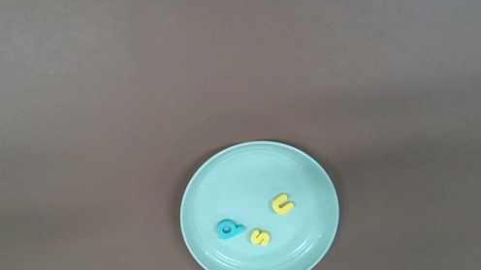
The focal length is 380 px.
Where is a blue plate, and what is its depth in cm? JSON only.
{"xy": [233, 190], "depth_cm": 48.1}
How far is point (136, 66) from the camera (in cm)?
45.0
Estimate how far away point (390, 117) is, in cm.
45.8
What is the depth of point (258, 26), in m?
0.436
